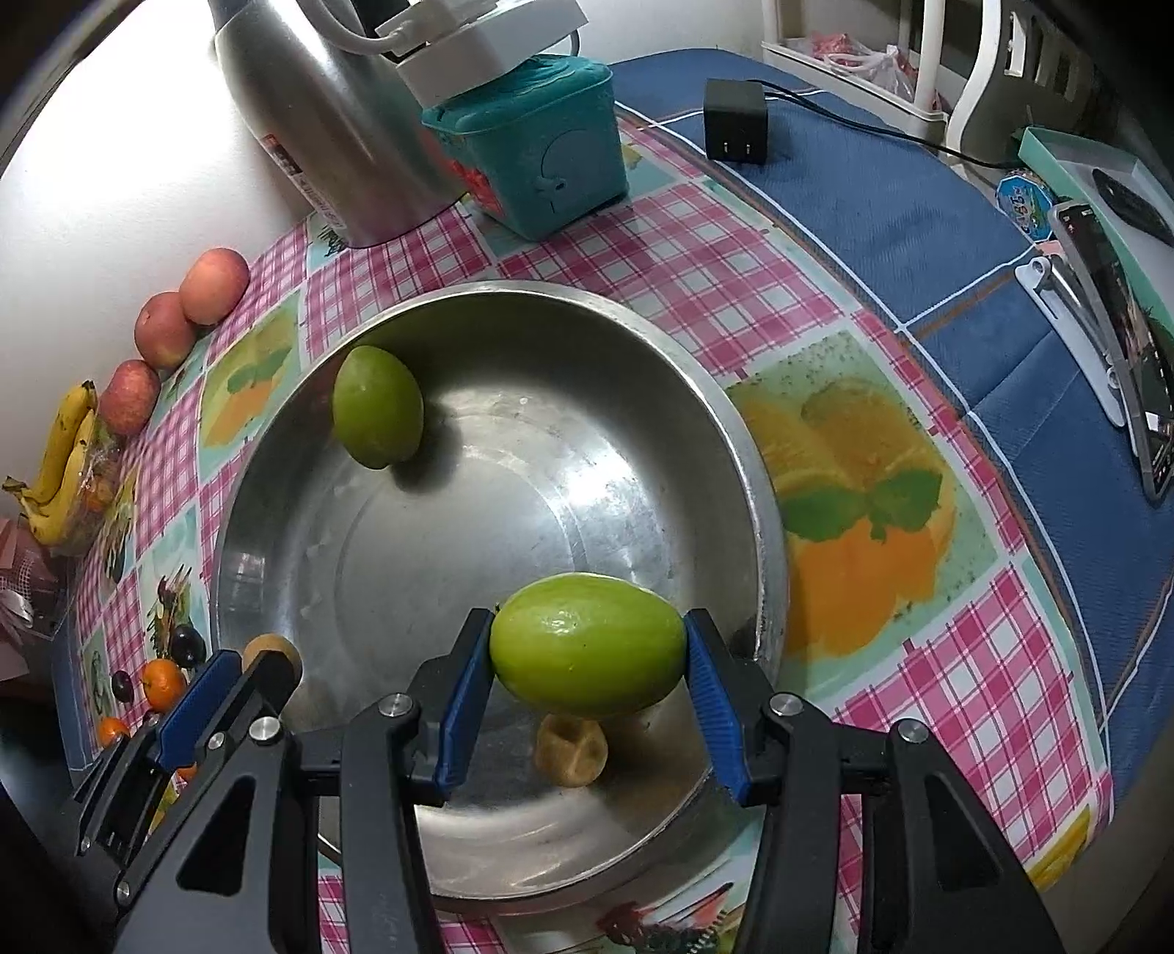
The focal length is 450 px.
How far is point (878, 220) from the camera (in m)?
0.171
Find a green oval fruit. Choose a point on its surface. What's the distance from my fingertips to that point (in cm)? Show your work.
Where the fingertips would meet: pixel (588, 628), depth ~ 12.9 cm
Green oval fruit: pixel (577, 643), depth ~ 9.8 cm
Forward = object depth - fingertip depth = 9.8 - 12.9 = -3.1 cm
Right of the fingertips ~ -0.3 cm
Down from the fingertips ~ -0.5 cm
Total distance = sqrt(forward**2 + right**2 + down**2) = sqrt((-3.1)**2 + (-0.3)**2 + (-0.5)**2) = 3.2 cm
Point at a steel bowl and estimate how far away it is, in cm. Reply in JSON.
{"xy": [580, 442], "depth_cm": 16.7}
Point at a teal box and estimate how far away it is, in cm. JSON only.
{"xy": [532, 140], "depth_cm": 15.0}
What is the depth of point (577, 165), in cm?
17.5
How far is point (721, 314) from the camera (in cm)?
17.3
